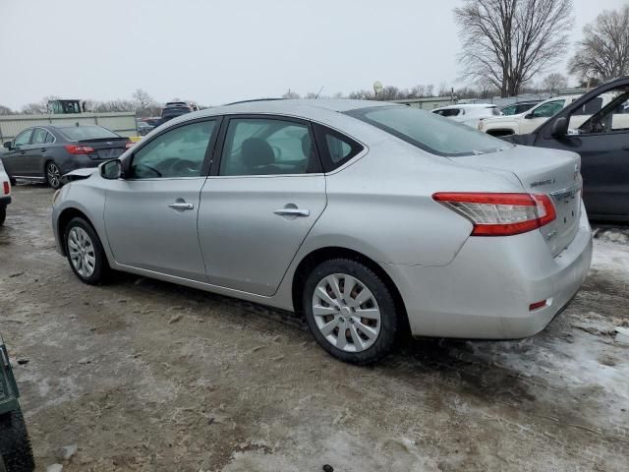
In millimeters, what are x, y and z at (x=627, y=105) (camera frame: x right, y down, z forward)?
(3505, -1458, 5426)

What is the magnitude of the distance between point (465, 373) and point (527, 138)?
12.0 ft

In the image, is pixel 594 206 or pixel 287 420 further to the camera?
pixel 594 206

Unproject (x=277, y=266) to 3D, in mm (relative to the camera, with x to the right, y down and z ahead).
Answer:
(-236, 198, 3098)

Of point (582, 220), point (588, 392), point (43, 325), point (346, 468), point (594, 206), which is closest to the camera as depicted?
point (346, 468)

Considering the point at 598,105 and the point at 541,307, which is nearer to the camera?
the point at 541,307

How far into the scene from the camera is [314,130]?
3.02m

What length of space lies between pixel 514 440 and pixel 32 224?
7724mm

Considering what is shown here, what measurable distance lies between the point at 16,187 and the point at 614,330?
13.6 metres

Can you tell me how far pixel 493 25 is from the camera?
146 ft

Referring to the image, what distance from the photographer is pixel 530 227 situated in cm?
238

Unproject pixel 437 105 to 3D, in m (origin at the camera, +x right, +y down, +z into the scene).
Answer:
(9.95, -10.51, 39.09)

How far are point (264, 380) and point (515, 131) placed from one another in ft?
34.9

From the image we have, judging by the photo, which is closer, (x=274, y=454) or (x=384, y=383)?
(x=274, y=454)

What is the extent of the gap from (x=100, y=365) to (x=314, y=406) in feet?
4.90

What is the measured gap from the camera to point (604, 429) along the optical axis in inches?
92.0

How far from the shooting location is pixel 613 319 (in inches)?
137

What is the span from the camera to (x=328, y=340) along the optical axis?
3.02m

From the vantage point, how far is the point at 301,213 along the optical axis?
290 centimetres

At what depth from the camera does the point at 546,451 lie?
2.21m

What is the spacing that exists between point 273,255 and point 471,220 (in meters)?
1.26

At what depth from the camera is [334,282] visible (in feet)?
9.43

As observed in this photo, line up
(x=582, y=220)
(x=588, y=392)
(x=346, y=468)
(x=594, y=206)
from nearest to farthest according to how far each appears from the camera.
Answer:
1. (x=346, y=468)
2. (x=588, y=392)
3. (x=582, y=220)
4. (x=594, y=206)
